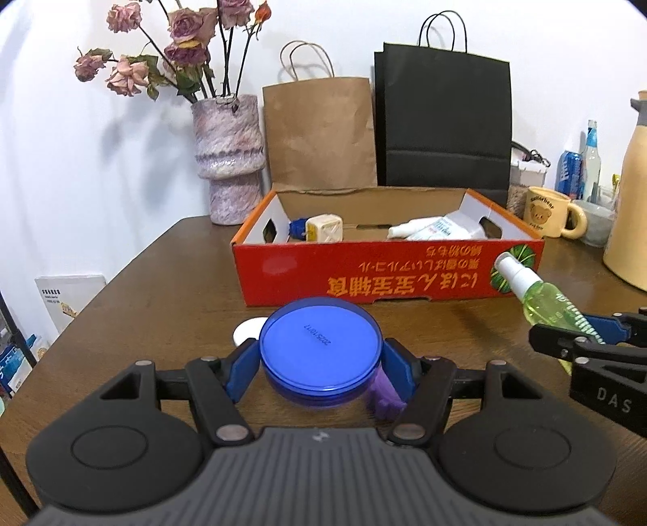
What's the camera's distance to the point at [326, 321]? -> I'd estimate 16.0 cm.
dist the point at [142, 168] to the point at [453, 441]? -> I'd say 76.8 cm.
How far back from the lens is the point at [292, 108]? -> Roughly 50.7 cm.
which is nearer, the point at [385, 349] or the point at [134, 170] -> Going with the point at [385, 349].
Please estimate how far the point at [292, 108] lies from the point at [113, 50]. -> That's roughly 51.0 cm.
